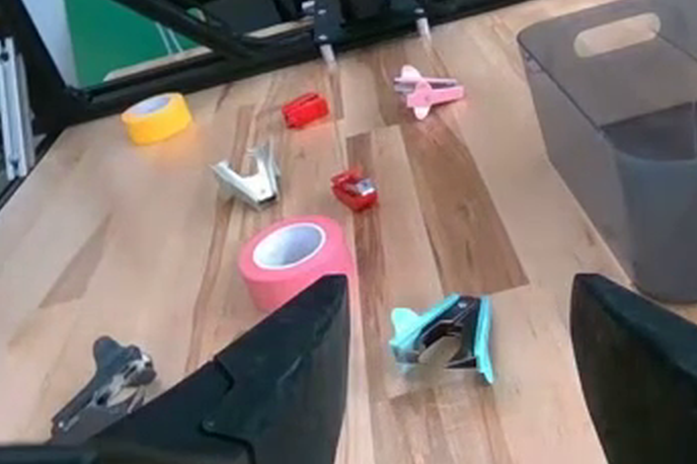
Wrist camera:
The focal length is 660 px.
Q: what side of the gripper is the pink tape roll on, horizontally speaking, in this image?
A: left
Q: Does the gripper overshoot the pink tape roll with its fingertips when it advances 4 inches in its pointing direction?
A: no
